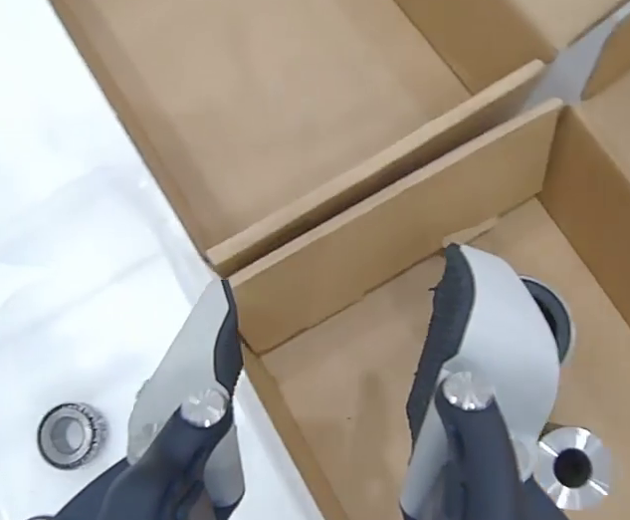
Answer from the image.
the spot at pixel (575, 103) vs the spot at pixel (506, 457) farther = spot at pixel (575, 103)
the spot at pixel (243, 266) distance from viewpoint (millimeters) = 236
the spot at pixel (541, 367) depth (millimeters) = 89
